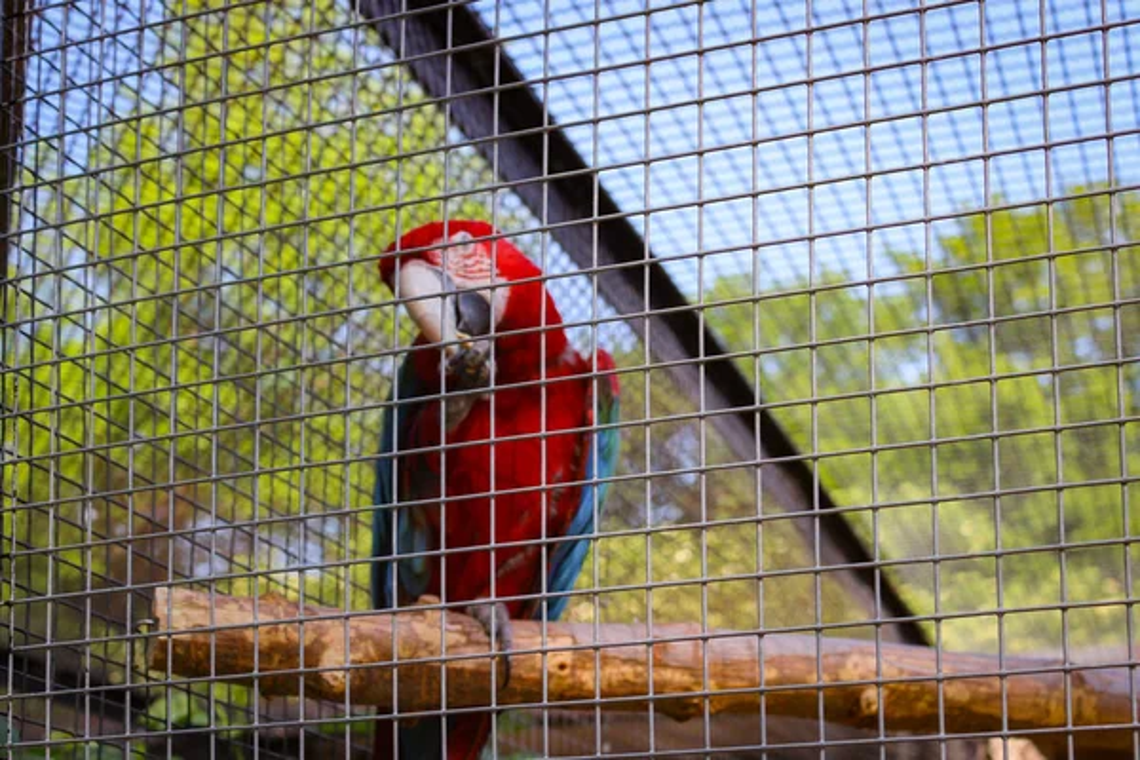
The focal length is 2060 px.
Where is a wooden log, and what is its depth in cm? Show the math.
Location: (627, 671)
Opposite edges: (156, 641), (1129, 702)
Apparent size = √((1129 − 156)² + (702 − 641)²) = 975 px
Physical size ≈ 100.0 cm
Depth = focal length × physical size ÷ apparent size = 2060 × 100.0 ÷ 975 = 211.3 cm
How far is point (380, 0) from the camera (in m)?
2.125
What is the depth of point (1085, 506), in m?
2.917
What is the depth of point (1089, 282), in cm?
266.7
